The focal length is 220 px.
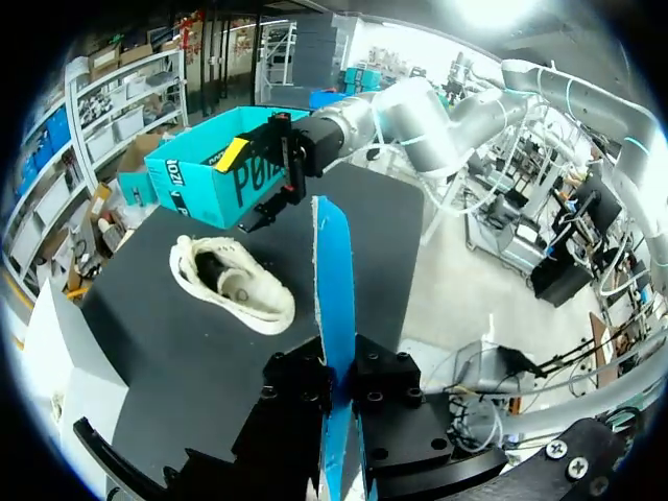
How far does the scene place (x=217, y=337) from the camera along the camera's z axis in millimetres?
293

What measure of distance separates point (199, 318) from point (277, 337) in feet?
0.454

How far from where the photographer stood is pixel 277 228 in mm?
461

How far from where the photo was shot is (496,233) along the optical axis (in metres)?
1.575

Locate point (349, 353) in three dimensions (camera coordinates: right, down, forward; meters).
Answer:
(0.004, 0.040, 0.084)

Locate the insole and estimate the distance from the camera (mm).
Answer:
[335,272], 83 mm

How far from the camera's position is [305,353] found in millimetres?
90

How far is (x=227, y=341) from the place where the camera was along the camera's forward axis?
293mm

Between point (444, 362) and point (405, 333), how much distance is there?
0.915 ft

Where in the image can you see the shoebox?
(210, 166)

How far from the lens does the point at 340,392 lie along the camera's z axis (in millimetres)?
83

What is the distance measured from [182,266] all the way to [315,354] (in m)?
0.314

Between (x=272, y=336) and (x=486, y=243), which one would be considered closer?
(x=272, y=336)

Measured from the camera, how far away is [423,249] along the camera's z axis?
1586 millimetres

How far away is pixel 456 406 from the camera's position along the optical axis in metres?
0.713

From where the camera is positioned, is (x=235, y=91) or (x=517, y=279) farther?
(x=235, y=91)

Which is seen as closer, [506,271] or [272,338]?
[272,338]

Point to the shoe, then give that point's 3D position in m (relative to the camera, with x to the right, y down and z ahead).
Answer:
(231, 288), at (-0.173, 0.052, 0.321)

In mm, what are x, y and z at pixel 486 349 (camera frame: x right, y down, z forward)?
(677, 428, 782)
